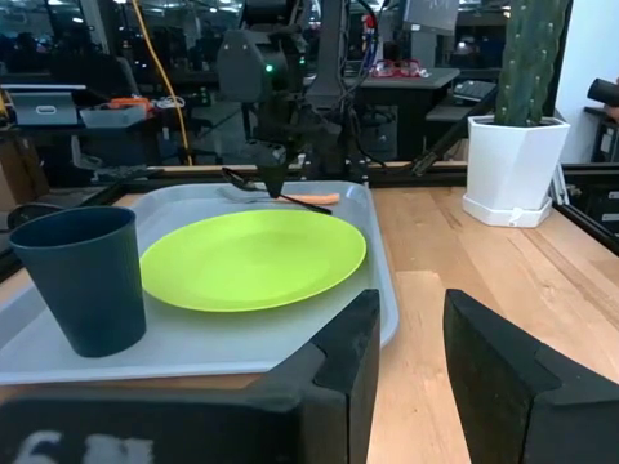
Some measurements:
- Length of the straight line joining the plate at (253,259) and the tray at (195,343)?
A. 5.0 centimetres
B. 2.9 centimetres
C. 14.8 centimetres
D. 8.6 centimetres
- C
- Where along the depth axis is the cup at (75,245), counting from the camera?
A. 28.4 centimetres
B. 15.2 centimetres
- A
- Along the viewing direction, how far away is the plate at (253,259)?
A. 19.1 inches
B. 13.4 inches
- A
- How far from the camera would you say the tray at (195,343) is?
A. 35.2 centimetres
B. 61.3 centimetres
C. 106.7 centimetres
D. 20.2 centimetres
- A
